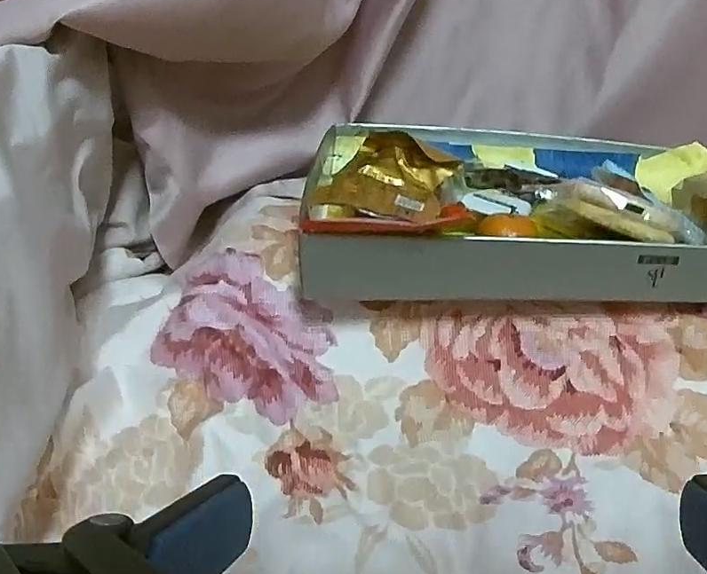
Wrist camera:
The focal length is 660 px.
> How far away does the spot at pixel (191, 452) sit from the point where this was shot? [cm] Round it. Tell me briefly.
32 centimeters from the camera.
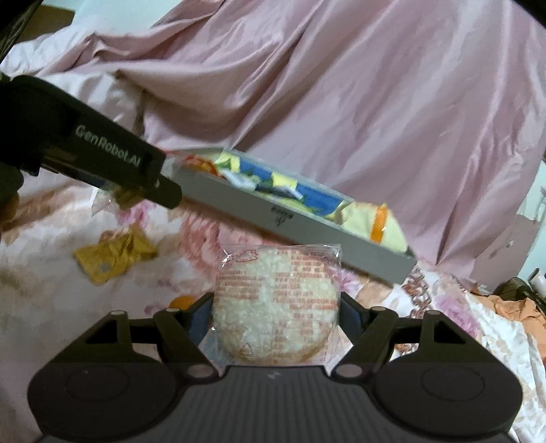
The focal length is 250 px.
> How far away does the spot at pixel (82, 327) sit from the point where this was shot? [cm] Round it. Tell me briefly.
16 centimeters from the camera.
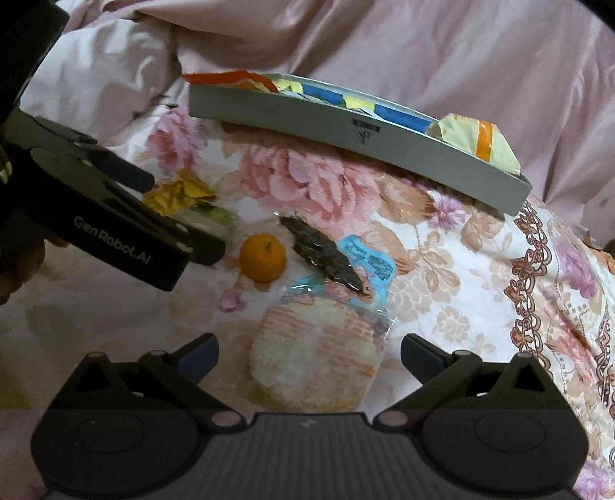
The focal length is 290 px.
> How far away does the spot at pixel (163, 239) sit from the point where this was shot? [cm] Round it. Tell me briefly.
12 centimeters from the camera.
